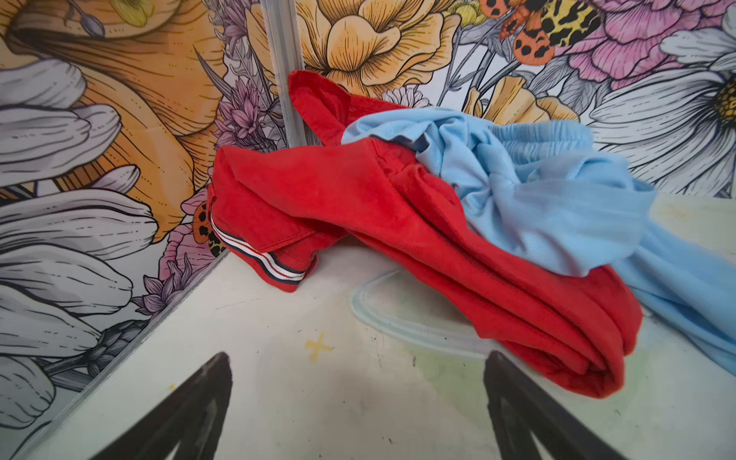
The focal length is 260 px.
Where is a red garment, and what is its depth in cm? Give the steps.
Pixel: (292, 198)
Edge pixels: (219, 150), (641, 316)
Size in the image = √((641 − 219)² + (316 − 150)²) = 453 px
Actual size ≈ 32.8 cm
Depth = focal length × actual size / size in the image = 260 × 32.8 / 453 = 18.8 cm
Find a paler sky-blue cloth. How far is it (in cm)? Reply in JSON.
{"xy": [553, 200], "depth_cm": 13.5}
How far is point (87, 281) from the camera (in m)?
0.231
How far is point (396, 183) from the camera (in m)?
0.164
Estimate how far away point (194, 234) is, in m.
0.328
